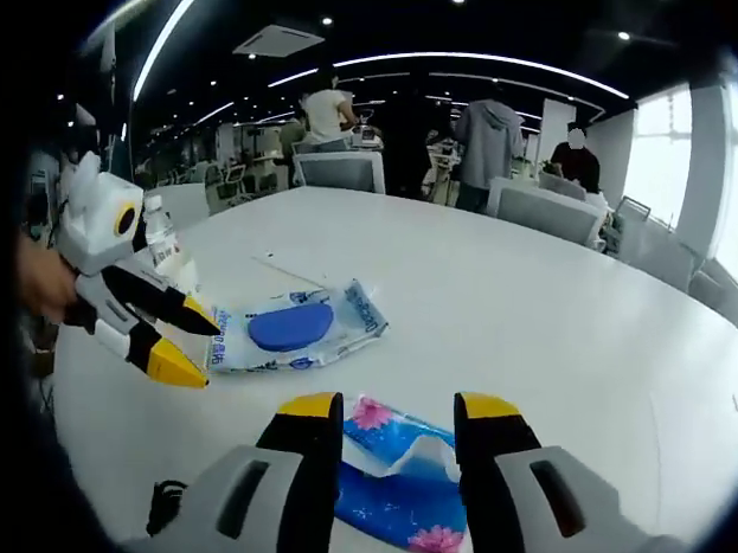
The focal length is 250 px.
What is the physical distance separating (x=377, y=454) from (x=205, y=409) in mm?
184

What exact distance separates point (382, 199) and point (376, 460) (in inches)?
33.55

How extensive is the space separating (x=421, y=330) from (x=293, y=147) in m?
3.159

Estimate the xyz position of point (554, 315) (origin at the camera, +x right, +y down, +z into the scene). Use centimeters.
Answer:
(30.1, 6.3, 32.5)

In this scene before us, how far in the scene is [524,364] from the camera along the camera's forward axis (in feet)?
0.822

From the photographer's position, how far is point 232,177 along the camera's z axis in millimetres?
3943

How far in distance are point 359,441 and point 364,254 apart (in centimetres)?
36.8

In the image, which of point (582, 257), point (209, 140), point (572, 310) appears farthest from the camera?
point (209, 140)

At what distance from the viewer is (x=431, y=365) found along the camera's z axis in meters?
0.261

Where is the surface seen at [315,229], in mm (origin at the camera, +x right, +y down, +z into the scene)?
(-135, -119, 616)

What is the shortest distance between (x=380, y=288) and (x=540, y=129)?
5.363m

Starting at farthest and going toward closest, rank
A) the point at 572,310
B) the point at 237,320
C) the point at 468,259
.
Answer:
the point at 468,259 > the point at 572,310 > the point at 237,320

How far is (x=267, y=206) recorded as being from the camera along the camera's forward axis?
82.7 cm

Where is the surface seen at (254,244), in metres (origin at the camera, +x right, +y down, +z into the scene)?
(-0.268, -0.075, 0.540)

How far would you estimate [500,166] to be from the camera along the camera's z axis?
1469 millimetres

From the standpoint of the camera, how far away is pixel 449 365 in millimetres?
260

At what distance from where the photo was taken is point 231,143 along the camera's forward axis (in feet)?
13.978

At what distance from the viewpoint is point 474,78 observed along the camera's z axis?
3.546 metres

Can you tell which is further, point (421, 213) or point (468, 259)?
point (421, 213)

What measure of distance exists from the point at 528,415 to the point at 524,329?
14.2 centimetres

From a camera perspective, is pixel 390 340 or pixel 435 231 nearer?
pixel 390 340

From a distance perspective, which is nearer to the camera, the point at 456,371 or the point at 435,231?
the point at 456,371

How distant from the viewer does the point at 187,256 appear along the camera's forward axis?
0.315 m
